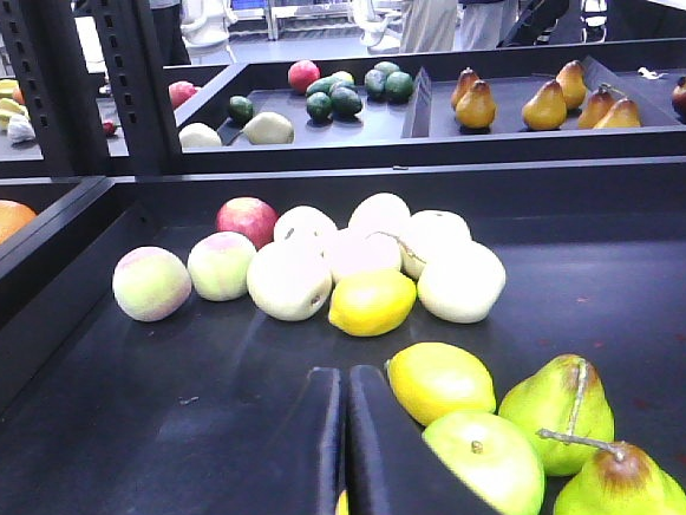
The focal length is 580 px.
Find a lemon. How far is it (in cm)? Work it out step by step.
Position in the image: (370, 304)
Endpoints: (331, 302), (413, 302)
Apparent span = 413 − 331 = 82 px
Actual span ≈ 8.1 cm
Distance = focal length × actual span ÷ apparent span = 580 × 8.1 ÷ 82 = 57.3 cm
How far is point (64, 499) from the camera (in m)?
0.43
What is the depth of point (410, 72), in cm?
150.1
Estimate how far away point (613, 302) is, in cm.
60.3
